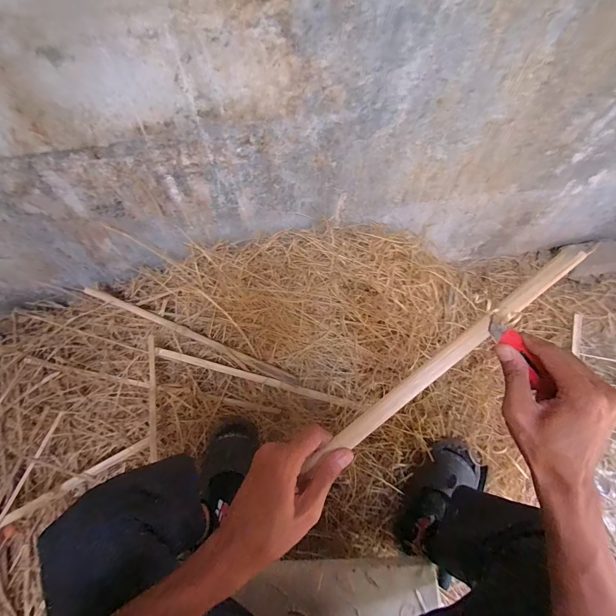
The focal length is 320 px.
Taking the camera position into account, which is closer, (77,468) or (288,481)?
(288,481)

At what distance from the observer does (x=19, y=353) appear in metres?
0.918

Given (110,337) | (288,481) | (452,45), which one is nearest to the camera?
(288,481)

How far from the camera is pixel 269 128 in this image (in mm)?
670

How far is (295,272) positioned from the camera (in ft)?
2.962

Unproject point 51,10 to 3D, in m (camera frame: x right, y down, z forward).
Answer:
(-0.378, -0.439, 0.472)

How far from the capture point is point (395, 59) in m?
0.581

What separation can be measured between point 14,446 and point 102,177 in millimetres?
708

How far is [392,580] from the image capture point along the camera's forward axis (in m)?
0.573

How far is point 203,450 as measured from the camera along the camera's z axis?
82.7 centimetres

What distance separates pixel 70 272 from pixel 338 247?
2.580 feet

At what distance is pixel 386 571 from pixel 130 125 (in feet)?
3.185

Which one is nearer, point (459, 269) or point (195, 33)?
point (195, 33)

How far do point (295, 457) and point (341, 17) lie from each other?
0.664 meters

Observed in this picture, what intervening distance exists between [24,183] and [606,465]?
1.558 metres

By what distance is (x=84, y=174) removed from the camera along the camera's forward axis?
2.320 ft

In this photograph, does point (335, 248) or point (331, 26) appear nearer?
point (331, 26)

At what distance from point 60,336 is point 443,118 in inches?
45.24

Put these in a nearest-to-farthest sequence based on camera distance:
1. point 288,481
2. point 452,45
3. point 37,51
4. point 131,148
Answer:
point 288,481 → point 37,51 → point 452,45 → point 131,148

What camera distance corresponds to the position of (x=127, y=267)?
959mm

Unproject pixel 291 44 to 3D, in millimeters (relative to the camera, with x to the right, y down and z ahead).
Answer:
(-29, -457, 552)

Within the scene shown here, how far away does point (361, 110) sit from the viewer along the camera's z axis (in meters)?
0.658

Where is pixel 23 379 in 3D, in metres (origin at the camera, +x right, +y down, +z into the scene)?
(-0.783, 0.195, 0.885)
